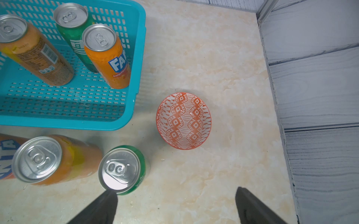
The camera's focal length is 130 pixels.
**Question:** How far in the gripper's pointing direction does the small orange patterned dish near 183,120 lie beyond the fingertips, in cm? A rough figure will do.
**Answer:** 21

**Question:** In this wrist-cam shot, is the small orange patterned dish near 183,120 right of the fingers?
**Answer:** Yes

